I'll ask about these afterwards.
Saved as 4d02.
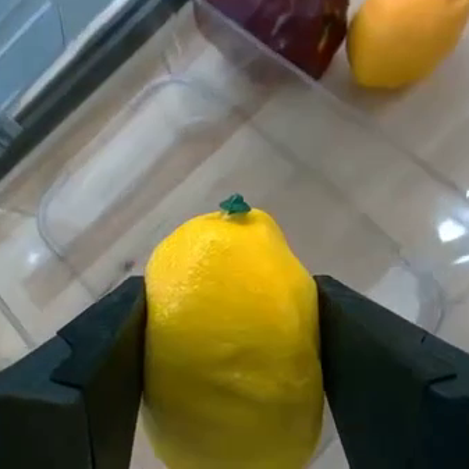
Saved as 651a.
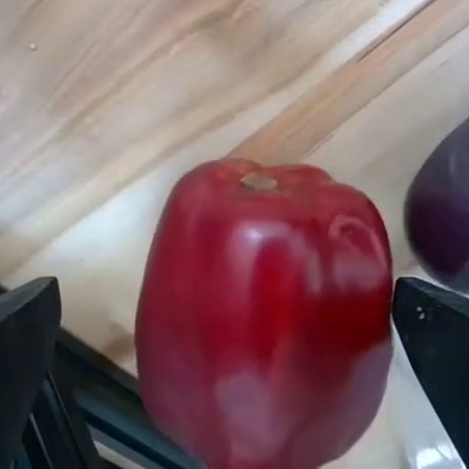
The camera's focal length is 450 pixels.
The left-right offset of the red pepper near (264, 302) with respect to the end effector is 6 mm right.
